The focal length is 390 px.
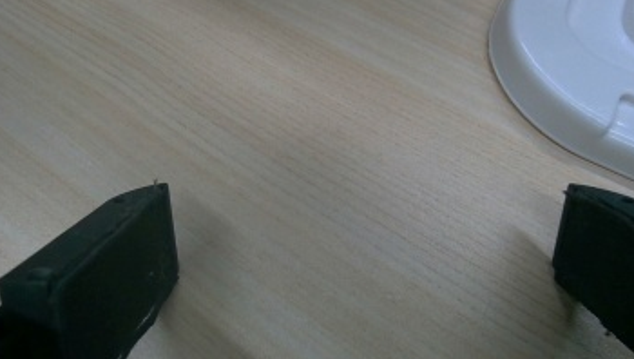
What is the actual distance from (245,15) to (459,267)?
0.107 meters

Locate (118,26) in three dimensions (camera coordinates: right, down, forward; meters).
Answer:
(-0.068, -0.053, 0.135)

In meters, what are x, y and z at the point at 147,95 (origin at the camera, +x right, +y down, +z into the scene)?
(-0.052, -0.026, 0.122)

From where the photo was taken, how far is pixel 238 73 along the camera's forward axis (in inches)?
4.93

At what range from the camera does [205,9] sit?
0.138 m

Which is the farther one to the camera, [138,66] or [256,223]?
[138,66]

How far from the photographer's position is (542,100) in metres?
0.107

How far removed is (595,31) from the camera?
4.60 inches

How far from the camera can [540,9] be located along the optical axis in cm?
11.7

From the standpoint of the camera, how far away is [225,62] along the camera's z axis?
0.418 feet

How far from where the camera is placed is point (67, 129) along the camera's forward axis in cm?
11.7

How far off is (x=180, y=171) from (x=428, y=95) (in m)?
0.077

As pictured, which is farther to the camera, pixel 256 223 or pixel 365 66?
pixel 365 66

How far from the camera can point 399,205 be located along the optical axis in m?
0.105

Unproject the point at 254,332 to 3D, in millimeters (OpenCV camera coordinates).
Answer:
(-14, 35, 92)

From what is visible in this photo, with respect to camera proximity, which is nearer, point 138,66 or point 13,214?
point 13,214

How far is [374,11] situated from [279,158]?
0.066 m

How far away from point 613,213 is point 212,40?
0.120m

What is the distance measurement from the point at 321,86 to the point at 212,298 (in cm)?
6.9

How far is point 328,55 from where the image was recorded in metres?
0.128

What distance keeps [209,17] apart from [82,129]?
5.6 cm
